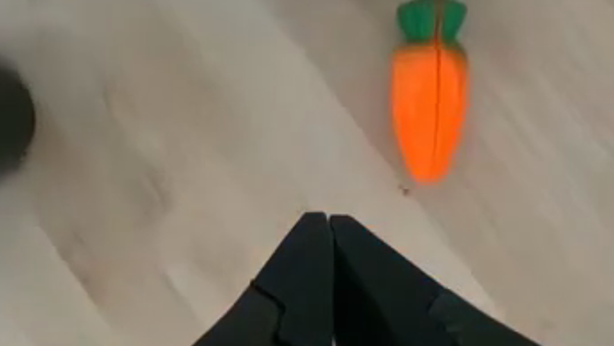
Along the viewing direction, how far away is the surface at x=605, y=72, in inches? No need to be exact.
Somewhere near 12 inches.
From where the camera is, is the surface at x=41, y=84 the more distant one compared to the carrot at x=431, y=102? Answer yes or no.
Yes.
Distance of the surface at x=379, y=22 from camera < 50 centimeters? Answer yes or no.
Yes.
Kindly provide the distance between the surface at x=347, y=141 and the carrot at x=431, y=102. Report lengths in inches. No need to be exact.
Around 2 inches, point to point.
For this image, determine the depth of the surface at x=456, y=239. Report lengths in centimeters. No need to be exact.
About 31 centimeters from the camera.
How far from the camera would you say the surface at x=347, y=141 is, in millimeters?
Maybe 317 millimeters.
